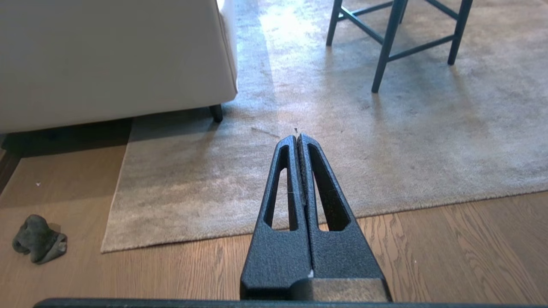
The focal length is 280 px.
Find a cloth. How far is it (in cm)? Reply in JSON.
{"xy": [39, 238], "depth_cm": 76.0}
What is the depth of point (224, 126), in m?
1.02
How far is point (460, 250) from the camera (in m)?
0.71
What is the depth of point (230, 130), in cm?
100.6
